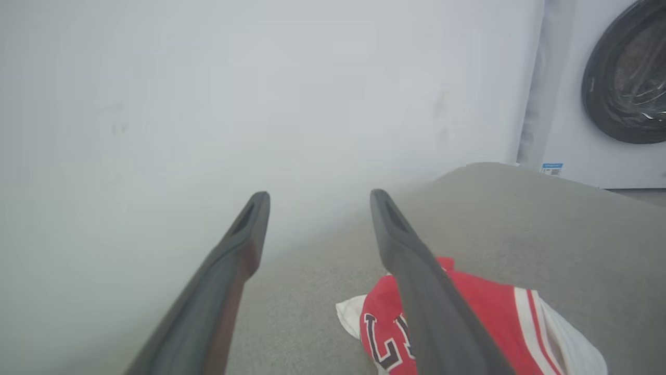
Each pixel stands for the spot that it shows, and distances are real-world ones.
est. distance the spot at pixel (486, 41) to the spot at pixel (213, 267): 83.7cm
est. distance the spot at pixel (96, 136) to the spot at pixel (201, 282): 45.4cm
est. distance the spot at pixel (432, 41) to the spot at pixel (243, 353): 68.9cm
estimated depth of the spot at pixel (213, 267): 7.0cm
